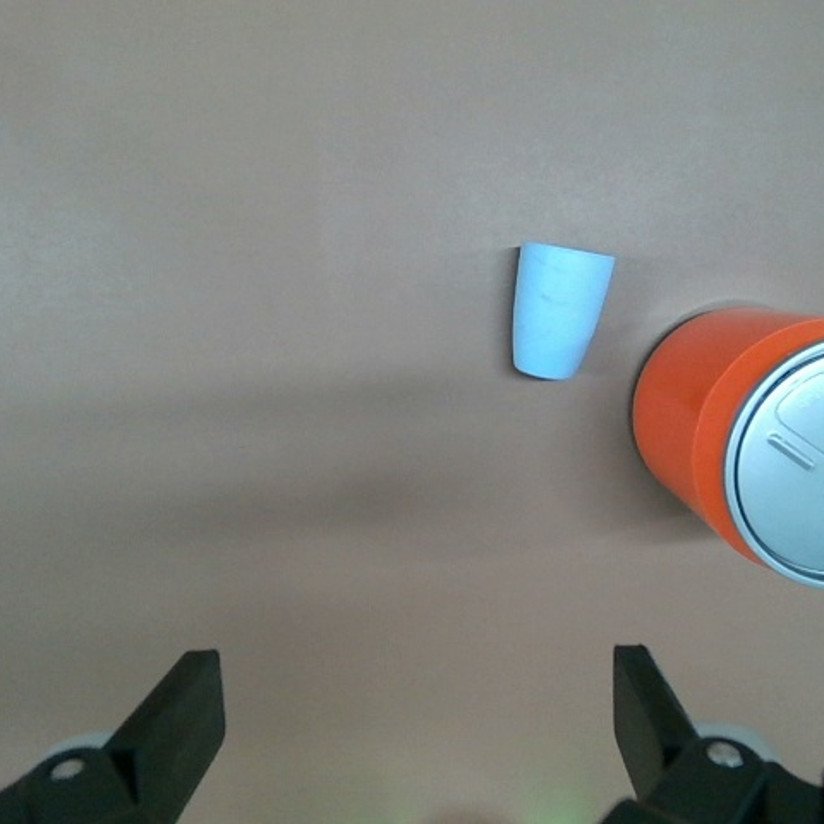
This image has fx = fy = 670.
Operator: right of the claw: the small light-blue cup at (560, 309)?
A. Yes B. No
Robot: A. Yes
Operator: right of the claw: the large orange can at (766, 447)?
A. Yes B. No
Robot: A. Yes
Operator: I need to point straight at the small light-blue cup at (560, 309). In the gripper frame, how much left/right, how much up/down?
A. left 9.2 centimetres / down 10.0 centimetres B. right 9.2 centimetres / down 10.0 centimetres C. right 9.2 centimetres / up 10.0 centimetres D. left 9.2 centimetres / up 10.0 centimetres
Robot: C. right 9.2 centimetres / up 10.0 centimetres
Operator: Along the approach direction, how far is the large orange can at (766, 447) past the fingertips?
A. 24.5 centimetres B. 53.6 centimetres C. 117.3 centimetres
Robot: A. 24.5 centimetres
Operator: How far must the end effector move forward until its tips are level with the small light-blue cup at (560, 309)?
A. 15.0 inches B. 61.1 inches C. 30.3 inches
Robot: A. 15.0 inches
